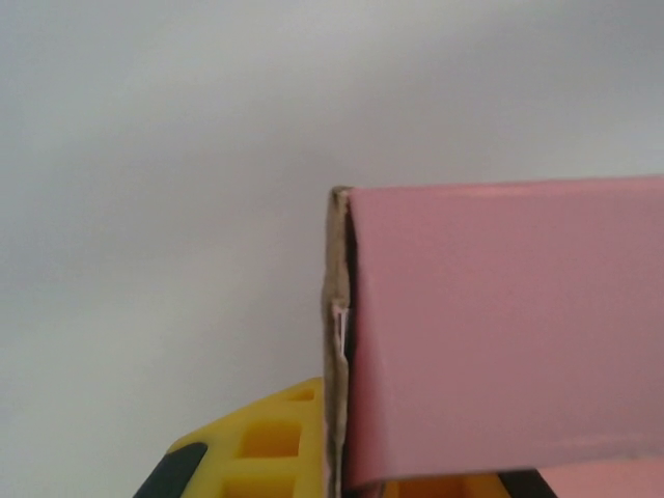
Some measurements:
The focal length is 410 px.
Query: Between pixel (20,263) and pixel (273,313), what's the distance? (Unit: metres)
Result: 0.160 m
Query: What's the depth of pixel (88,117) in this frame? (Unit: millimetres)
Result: 260 mm
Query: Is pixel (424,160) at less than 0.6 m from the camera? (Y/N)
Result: Y
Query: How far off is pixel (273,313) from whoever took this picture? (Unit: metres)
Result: 0.244 m
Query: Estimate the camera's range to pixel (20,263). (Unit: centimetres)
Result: 24.8 cm
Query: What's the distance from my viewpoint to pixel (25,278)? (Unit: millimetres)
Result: 247 mm
